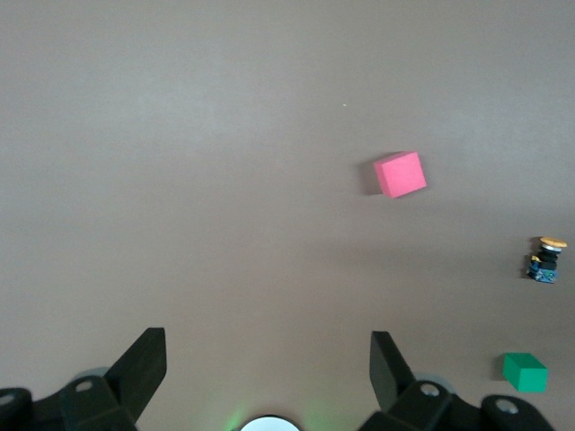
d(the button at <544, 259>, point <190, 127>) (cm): 67.1
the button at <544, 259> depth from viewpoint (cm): 61.4
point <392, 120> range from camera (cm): 60.0
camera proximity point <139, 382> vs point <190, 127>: point <139, 382>
